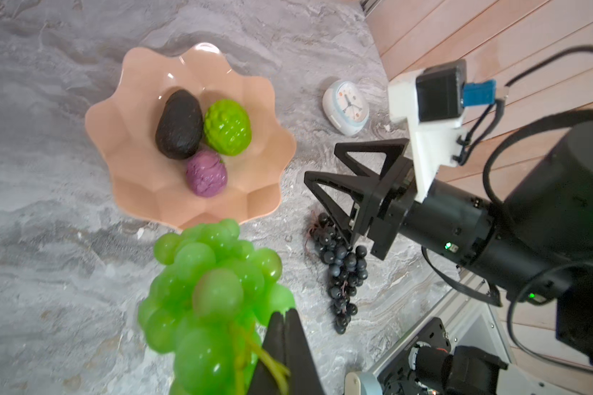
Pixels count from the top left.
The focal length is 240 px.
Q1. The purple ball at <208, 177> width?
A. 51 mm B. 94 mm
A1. A

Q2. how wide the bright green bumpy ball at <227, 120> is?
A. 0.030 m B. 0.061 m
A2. B

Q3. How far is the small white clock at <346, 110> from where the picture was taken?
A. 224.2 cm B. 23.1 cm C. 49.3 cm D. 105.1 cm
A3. C

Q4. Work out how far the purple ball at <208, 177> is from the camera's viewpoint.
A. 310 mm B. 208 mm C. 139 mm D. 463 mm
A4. A

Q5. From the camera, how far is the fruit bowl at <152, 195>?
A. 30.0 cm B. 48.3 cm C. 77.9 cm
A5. A

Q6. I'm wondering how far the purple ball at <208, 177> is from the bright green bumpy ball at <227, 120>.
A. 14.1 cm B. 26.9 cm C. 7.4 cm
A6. C

